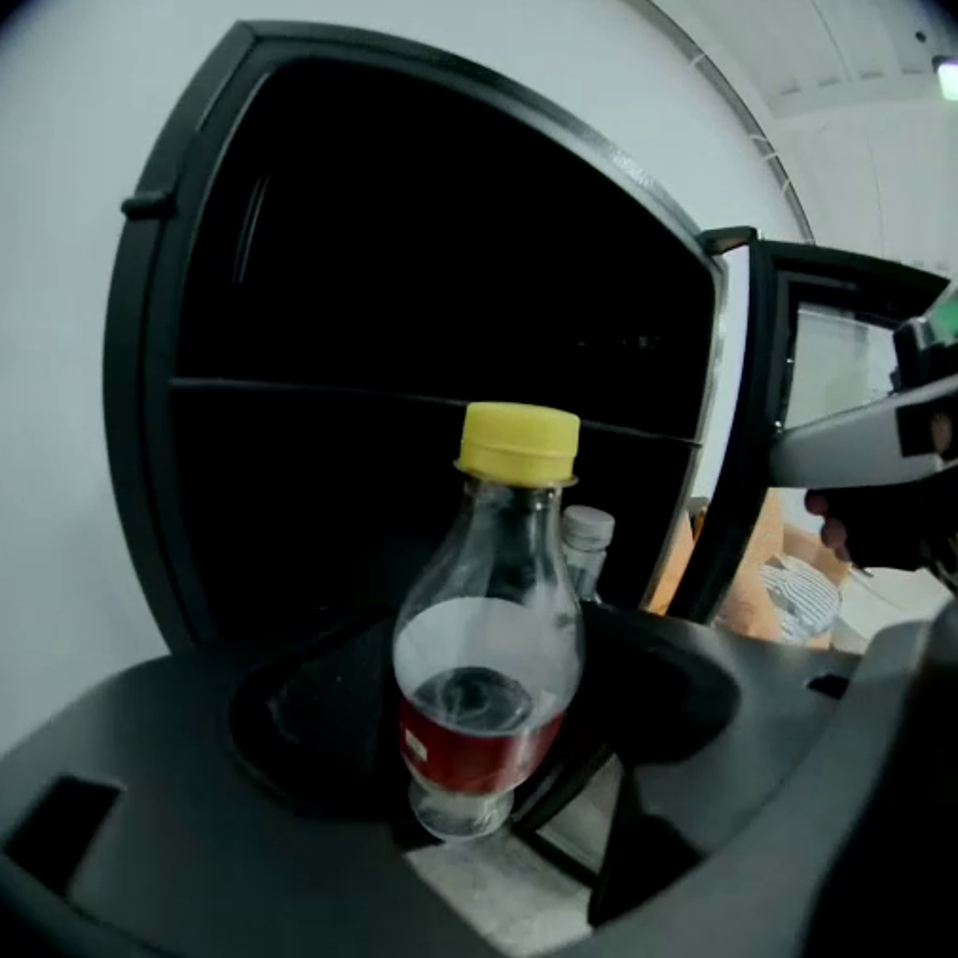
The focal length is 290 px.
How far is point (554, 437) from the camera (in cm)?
6.3
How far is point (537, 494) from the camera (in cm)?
6.6
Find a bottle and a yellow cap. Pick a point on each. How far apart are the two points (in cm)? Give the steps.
Bottle: at (486, 642), depth ≈ 6.2 cm
Yellow cap: at (511, 442), depth ≈ 6.2 cm
Difference in the image plane ≈ 4.7 cm
Depth difference = 6.2 - 6.2 = 0.0 cm
Total distance = √(difference in the image plane² + depth difference²) = √(4.7² + 0.0²) = 4.7 cm
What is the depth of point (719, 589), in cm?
19.4
